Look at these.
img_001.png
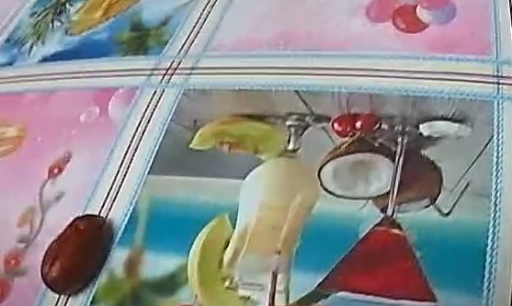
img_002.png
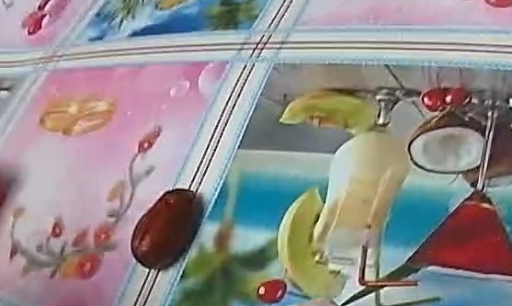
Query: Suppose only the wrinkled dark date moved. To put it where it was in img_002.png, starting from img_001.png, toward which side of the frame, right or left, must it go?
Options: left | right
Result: right
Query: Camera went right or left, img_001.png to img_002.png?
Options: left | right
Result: left
